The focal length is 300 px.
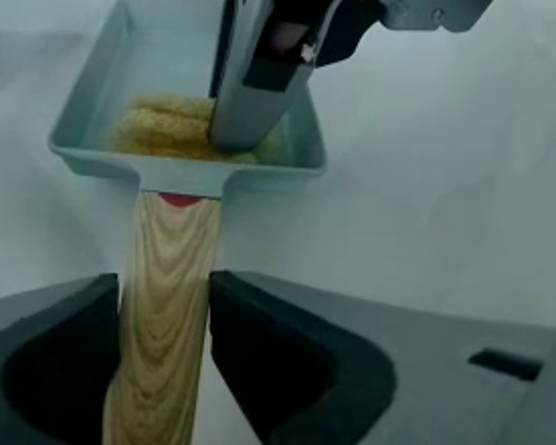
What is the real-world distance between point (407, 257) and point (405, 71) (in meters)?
0.194

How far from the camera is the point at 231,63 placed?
0.386ft

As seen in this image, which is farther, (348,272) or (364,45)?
(364,45)

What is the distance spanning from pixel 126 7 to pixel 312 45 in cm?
22.3

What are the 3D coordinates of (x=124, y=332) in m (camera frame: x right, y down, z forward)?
(-0.055, 0.045, 0.109)

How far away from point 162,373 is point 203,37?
0.277m

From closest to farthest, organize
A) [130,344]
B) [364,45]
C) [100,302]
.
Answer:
[100,302]
[130,344]
[364,45]

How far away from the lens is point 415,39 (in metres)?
0.336

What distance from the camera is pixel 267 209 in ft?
0.731

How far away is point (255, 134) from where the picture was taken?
0.156 meters

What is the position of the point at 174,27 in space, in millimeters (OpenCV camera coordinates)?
(-89, -187, 243)

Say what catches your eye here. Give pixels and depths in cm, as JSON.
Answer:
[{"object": "tan loofah scrubber", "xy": [168, 120], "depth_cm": 15.8}, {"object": "square pale-green pan", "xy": [156, 73], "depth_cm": 22.1}]

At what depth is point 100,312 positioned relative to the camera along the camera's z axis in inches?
3.05

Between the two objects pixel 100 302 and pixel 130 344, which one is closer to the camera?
pixel 100 302

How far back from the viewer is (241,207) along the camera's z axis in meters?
0.217

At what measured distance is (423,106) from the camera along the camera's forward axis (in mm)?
303

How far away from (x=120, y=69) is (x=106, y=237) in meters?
0.145

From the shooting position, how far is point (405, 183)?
0.268m
